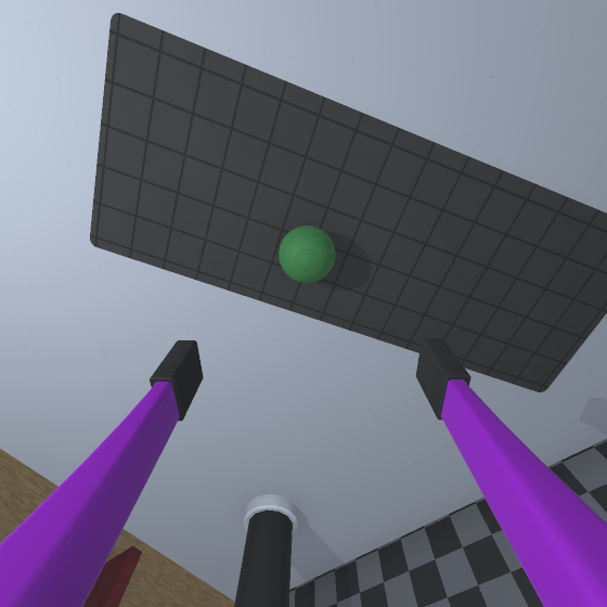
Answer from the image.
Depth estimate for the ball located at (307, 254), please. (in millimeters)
Approx. 311 mm.
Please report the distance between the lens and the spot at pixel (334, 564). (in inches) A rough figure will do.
Approx. 23 in.
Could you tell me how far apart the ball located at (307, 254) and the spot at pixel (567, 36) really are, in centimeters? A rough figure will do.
Approx. 31 cm.
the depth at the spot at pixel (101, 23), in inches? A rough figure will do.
Approx. 12 in.
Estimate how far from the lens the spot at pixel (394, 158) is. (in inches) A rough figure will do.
Approx. 13 in.
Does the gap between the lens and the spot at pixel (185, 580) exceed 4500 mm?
No.
